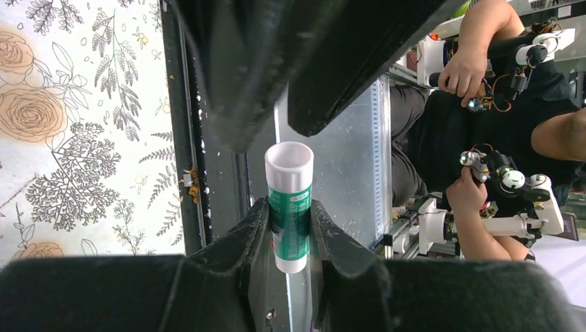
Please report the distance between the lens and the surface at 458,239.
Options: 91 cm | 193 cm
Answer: 91 cm
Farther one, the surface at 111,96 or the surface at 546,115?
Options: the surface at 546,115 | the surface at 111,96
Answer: the surface at 546,115
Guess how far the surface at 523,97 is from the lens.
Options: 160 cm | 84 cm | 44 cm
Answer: 84 cm
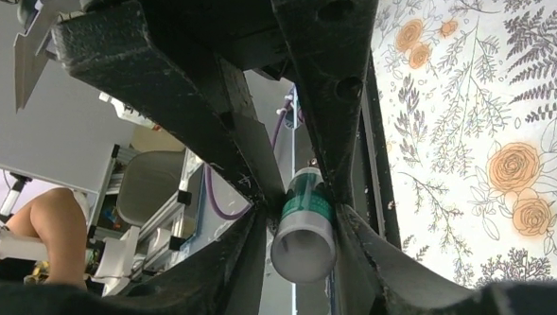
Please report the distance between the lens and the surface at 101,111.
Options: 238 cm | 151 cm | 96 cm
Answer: 238 cm
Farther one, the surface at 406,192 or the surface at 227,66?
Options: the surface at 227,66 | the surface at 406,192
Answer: the surface at 406,192
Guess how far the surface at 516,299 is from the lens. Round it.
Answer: 3 cm
